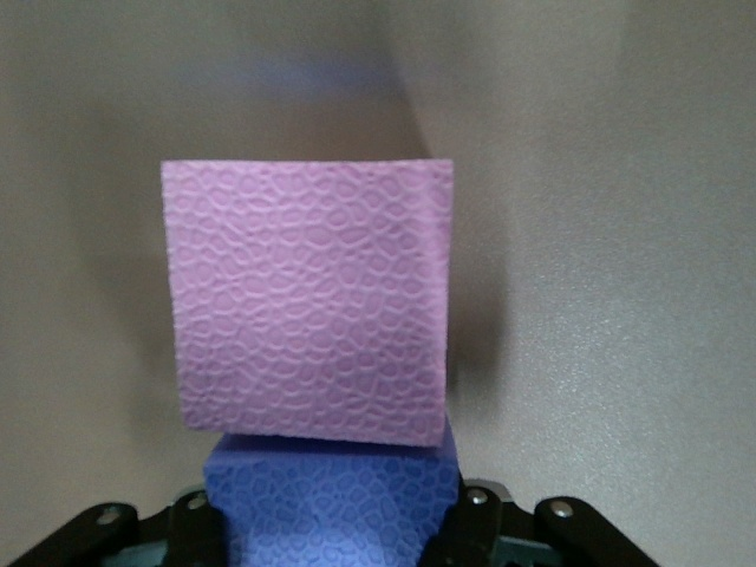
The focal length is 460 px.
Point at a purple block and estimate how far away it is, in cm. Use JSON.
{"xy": [311, 266], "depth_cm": 9.5}
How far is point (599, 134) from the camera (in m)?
0.14
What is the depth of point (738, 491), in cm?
15.2
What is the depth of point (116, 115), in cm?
15.9
